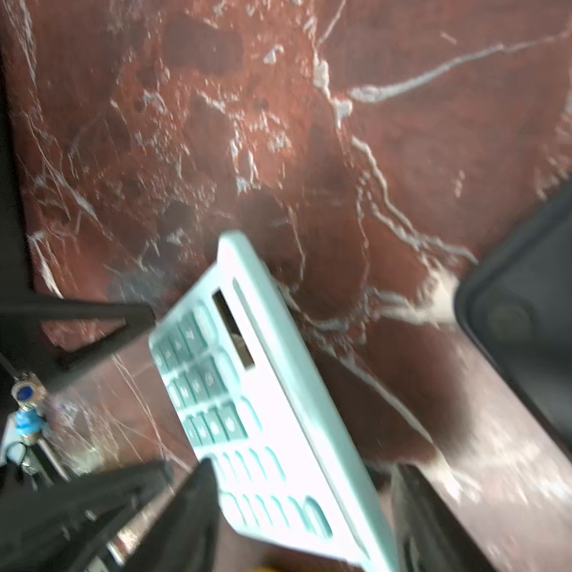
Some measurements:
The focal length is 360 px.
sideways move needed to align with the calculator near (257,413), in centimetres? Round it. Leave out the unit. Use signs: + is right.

-2

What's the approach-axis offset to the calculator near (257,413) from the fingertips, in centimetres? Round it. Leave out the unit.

5

